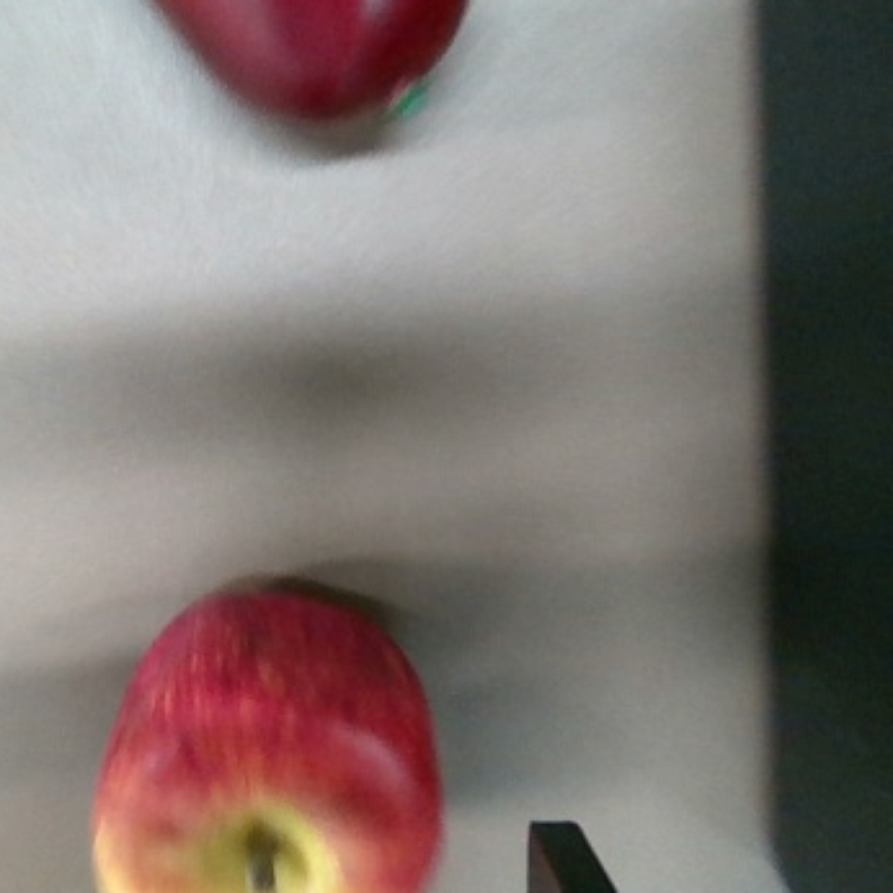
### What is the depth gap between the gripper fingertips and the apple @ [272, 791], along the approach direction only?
Approximately 7 mm

